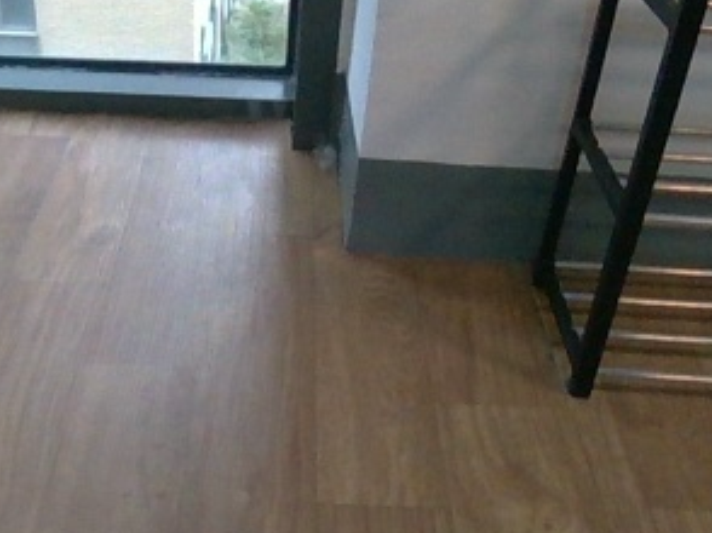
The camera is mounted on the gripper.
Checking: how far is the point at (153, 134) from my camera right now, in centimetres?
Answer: approximately 129.4 centimetres
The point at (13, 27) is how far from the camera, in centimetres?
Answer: approximately 145.9 centimetres
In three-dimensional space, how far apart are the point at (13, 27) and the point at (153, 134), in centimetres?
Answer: approximately 36.6 centimetres
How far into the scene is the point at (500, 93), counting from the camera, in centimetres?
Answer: approximately 98.5 centimetres
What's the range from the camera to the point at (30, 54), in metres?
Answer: approximately 1.478 metres
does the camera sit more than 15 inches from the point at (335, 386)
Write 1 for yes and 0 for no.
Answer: 1
